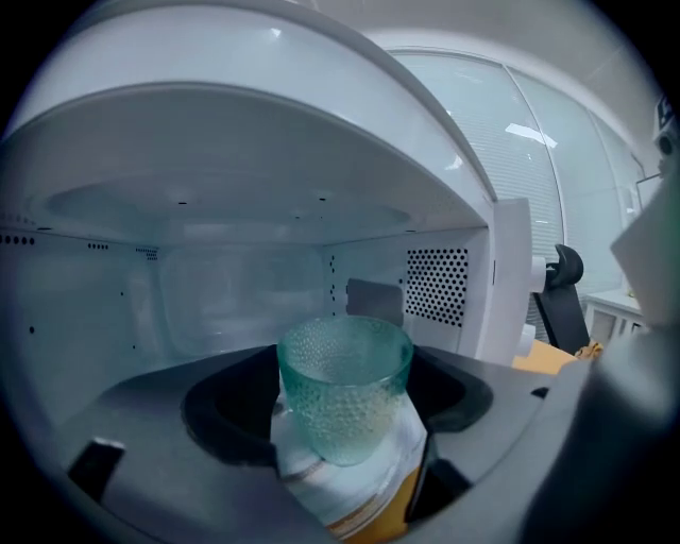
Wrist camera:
point (427, 282) vs point (389, 309) farther ... point (389, 309)
distance camera to point (193, 286) (cm) ... 19.7
point (441, 283) depth estimate (cm) ... 12.4
point (441, 371) camera distance (cm) ... 6.1
Distance (point (427, 282), point (441, 283)) (cm) ... 1.4
